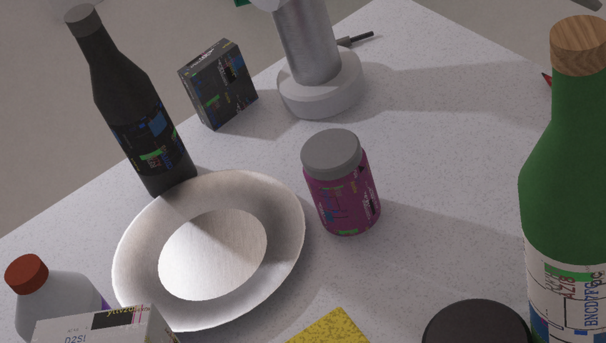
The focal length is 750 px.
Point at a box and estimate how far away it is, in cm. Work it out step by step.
Position in the image: (218, 83)
Opposite edges: (199, 55), (239, 112)
Apparent span = sqrt((239 - 199)^2 + (112 - 55)^2) = 70 px
True span: about 8.6 cm
Depth = focal length * true span / apparent span = 750 * 8.6 / 70 = 92.1 cm
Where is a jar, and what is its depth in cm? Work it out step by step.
Position in the image: (340, 181)
Opposite edges: (323, 130), (358, 234)
Apparent span = sqrt((358 - 323)^2 + (234 - 130)^2) = 110 px
True span: about 10.5 cm
Depth = focal length * true span / apparent span = 750 * 10.5 / 110 = 71.6 cm
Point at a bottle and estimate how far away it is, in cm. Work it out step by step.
Position in the image: (131, 106)
Opposite edges: (99, 110), (151, 83)
Apparent span = sqrt((151 - 99)^2 + (110 - 83)^2) = 59 px
True span: about 5.8 cm
Depth = focal length * true span / apparent span = 750 * 5.8 / 59 = 73.7 cm
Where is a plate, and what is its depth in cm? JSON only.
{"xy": [210, 248], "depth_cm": 76.4}
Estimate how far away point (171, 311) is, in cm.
71.1
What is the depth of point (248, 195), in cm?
79.3
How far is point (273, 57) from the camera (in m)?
2.157
